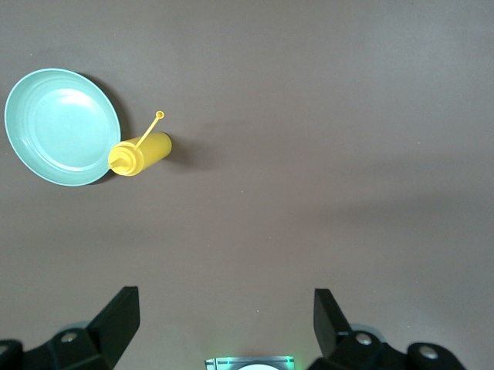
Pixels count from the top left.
How big is the sideways gap from the hand to the yellow bottle, and which way? Reply in plain English. Taken left-right from the claw, the yellow bottle is located 13.7 cm to the left.
How far does the TCP still need to travel forward to reach the level of the yellow bottle? Reply in plain English. Along the tool axis, the yellow bottle sits beyond the tool tip by 23.9 cm.
